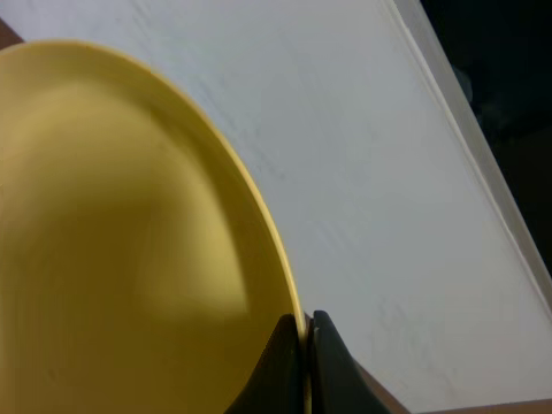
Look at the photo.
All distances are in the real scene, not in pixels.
> Between point (67,334) and point (361,20), how far is it?
35.7cm
> Between point (516,202) and point (262,292), how far is it?
53.9cm
> Between point (76,205) and point (90,68), how far is it?
4.7cm
> Point (262,292) or point (361,20), farther from camera?
point (361,20)
> How far into the scene is point (516,202), counting from the camera?
51.7cm
